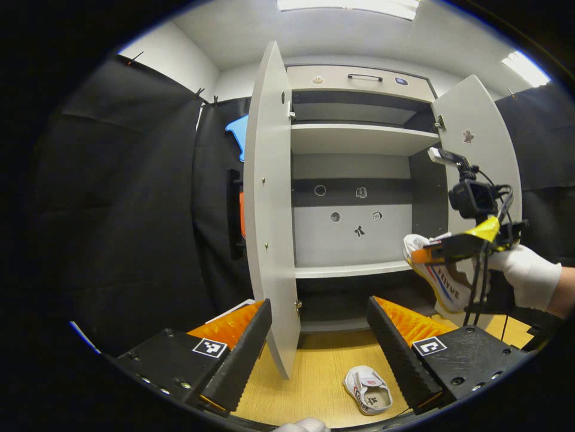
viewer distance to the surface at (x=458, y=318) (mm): 281
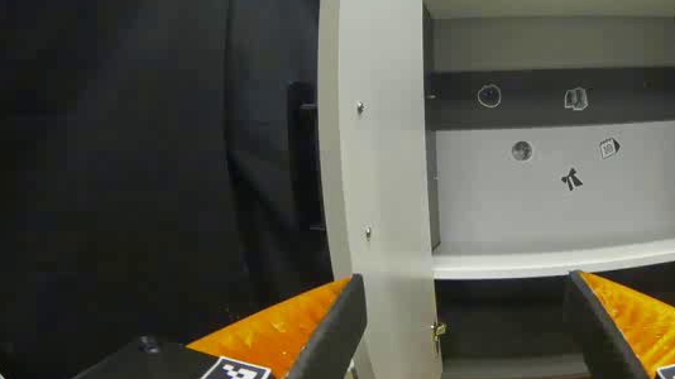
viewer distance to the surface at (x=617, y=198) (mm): 579
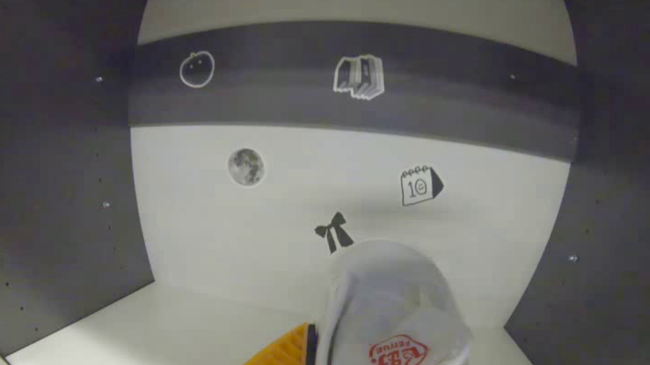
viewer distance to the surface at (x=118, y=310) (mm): 254
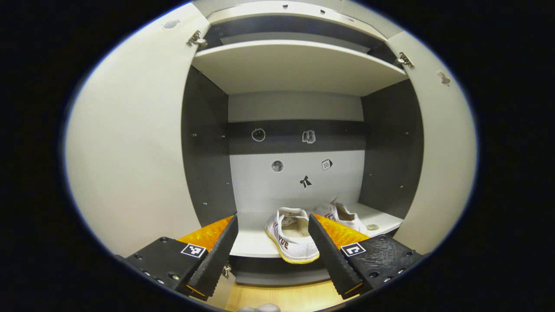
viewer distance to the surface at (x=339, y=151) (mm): 448
